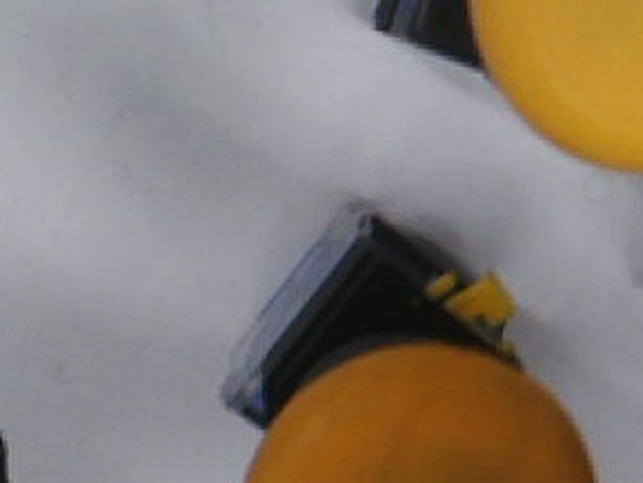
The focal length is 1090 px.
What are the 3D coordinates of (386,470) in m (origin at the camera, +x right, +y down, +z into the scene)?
(0.007, 0.023, 0.111)

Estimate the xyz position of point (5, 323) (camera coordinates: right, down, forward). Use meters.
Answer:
(-0.052, 0.014, 0.183)

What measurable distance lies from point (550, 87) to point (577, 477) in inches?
1.61

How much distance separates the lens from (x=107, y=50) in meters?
0.175

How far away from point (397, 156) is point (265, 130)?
0.022 meters

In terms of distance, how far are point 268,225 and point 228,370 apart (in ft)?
0.086

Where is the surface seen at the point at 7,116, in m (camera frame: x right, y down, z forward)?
(-0.050, -0.020, 0.177)

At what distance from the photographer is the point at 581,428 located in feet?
0.637

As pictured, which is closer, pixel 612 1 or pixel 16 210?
pixel 612 1

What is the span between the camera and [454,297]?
0.502ft

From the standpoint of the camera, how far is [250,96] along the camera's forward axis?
17.8 cm

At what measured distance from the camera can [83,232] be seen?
0.181 m

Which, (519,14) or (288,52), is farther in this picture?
(288,52)

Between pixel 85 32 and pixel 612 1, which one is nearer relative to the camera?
pixel 612 1

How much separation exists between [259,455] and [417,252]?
6.0 cm

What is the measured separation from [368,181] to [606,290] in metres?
0.046

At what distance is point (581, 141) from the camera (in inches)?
4.18

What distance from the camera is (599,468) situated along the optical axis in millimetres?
196

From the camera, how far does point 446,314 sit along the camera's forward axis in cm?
15.1

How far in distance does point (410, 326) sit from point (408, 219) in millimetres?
36

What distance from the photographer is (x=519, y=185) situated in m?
0.184
